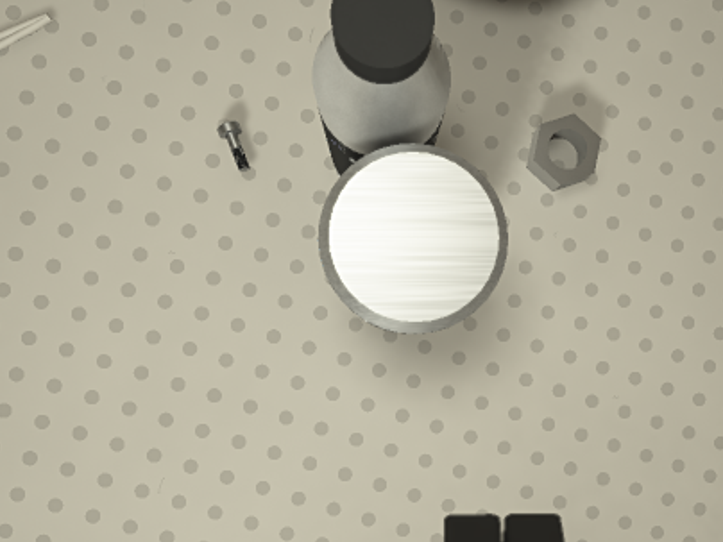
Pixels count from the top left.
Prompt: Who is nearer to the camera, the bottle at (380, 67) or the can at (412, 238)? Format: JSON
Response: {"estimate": "bottle"}

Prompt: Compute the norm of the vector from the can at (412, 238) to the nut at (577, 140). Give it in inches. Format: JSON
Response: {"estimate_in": 6}

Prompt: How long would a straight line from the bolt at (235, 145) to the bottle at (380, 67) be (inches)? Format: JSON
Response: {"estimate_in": 7}

